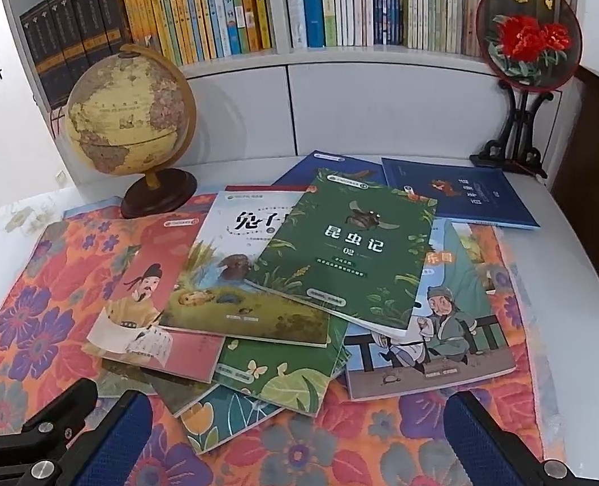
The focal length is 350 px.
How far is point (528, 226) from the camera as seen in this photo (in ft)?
1.409

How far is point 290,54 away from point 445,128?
28.7cm

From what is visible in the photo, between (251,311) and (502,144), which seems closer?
(251,311)

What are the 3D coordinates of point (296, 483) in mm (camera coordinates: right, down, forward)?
(-2, 191, 231)

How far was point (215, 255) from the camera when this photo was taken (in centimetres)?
38.8

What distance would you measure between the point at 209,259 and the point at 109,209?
0.312m

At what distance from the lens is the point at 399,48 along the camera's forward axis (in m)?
0.500

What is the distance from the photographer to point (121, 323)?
339 mm

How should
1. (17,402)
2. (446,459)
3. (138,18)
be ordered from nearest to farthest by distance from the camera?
(446,459)
(17,402)
(138,18)

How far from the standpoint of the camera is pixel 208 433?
259mm

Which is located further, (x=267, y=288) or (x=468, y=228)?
(x=468, y=228)

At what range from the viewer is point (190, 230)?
1.454ft

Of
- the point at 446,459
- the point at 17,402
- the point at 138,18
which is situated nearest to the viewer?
the point at 446,459

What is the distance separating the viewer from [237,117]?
57.7cm

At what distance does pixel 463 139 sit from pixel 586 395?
18.19 inches

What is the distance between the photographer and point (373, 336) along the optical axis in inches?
12.51

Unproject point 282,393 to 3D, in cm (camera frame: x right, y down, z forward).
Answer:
(-1.4, 12.7, 27.5)

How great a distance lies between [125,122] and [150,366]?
0.301 meters

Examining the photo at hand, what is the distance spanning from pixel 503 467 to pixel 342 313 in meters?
0.259

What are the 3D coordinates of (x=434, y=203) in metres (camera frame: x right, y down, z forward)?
(0.180, -0.057, 0.441)

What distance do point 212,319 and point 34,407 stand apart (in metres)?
0.251

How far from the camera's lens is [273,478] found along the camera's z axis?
23.5 centimetres

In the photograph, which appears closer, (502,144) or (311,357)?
(311,357)
